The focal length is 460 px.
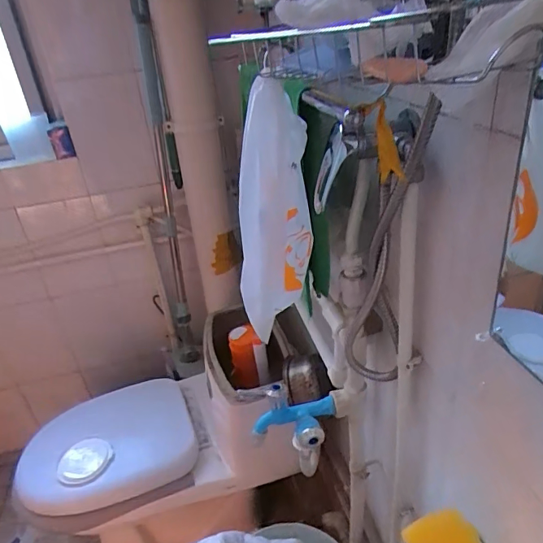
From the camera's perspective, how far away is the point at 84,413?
4.003 feet

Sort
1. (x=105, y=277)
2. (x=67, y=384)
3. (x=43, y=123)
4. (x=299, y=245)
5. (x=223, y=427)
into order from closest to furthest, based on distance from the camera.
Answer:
(x=299, y=245) → (x=223, y=427) → (x=43, y=123) → (x=105, y=277) → (x=67, y=384)

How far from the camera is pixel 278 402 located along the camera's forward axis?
687mm

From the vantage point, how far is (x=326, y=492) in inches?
51.83

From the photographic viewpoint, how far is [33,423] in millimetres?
1592

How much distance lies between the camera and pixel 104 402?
4.063 ft

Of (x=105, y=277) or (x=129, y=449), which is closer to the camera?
(x=129, y=449)

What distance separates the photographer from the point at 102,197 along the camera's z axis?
1314 mm

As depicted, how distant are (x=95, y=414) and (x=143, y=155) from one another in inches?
27.99

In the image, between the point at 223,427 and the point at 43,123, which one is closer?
the point at 223,427

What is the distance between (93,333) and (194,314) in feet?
1.132

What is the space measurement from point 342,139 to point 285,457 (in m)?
0.780

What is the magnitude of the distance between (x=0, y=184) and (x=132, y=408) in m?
0.712

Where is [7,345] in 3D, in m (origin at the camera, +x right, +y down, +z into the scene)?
(-0.832, 0.232, 1.445)

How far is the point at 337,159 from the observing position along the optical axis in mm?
494

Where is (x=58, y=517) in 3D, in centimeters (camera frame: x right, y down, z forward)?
(-45.5, 52.6, 98.0)

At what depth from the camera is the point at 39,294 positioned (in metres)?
1.392

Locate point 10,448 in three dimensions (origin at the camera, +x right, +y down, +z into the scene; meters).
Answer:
(-0.927, 0.629, 1.630)

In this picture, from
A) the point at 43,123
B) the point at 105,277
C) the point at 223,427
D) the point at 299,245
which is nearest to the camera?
the point at 299,245

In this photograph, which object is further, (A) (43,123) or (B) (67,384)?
(B) (67,384)

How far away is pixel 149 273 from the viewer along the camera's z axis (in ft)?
4.591

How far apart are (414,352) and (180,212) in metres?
0.915

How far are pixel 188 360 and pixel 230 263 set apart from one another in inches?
16.18
